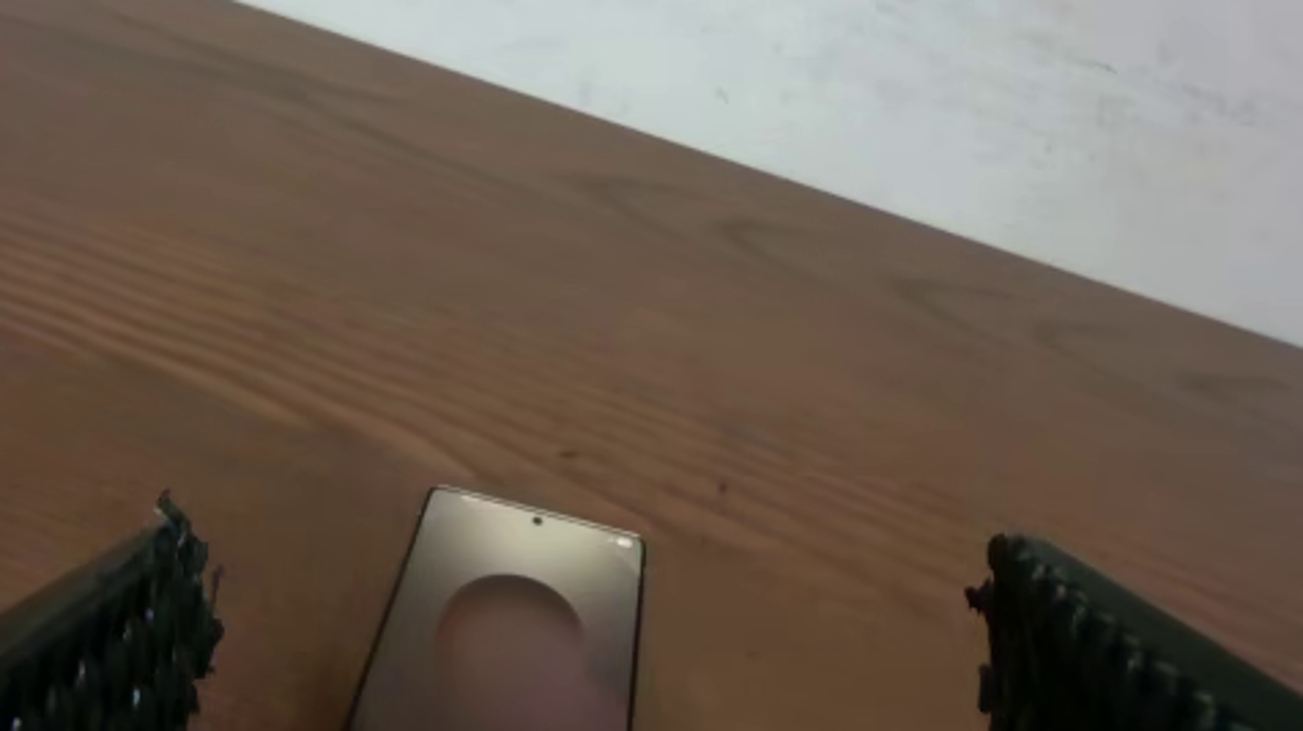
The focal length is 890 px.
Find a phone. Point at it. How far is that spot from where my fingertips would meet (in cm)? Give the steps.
Where the fingertips would meet: pixel (611, 583), depth ≈ 9.5 cm
Phone: pixel (499, 674), depth ≈ 25.4 cm
Forward = object depth − fingertip depth = 25.4 − 9.5 = 15.9 cm
Right of the fingertips ≈ -3.4 cm
Down from the fingertips ≈ 8.3 cm
Straight-line distance = √(forward² + right² + down²) = √(15.9² + (-3.4)² + 8.3²) = 18.3 cm
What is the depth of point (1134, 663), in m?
0.070
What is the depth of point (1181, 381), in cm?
54.5
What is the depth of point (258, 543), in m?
0.274
